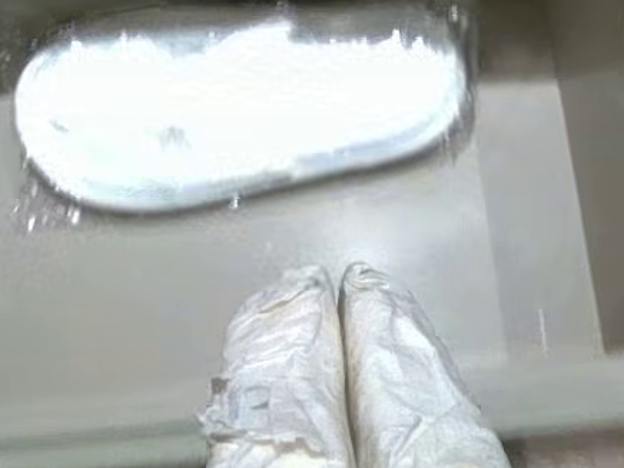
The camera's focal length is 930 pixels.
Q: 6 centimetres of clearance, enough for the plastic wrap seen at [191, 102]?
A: No
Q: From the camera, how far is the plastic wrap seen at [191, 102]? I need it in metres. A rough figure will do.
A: 0.56
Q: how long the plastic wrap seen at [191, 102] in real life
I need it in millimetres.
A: 279
